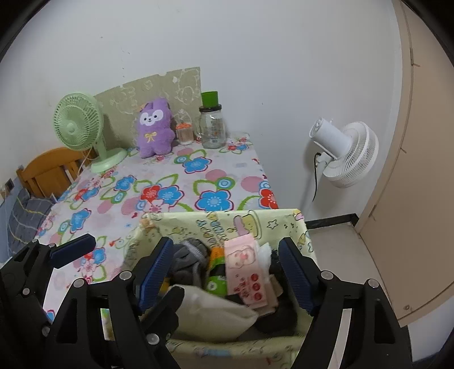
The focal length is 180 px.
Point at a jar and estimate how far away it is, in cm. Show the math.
Location: (212, 128)
Opposite edges: (198, 122), (223, 118)
Apparent size = √((223 − 198)² + (122 − 118)²) = 25 px
Real size ≈ 7.7 cm
Distance from the camera = focal length × real size ÷ apparent size = 180 × 7.7 ÷ 25 = 55.4 cm
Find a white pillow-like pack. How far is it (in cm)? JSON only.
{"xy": [213, 314], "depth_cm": 12.3}
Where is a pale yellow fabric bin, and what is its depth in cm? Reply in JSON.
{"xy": [255, 224], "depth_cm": 20.3}
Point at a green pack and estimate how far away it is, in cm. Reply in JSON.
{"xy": [217, 281], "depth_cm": 17.7}
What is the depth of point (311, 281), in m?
0.068
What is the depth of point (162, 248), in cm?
9.7
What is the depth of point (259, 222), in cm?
20.2
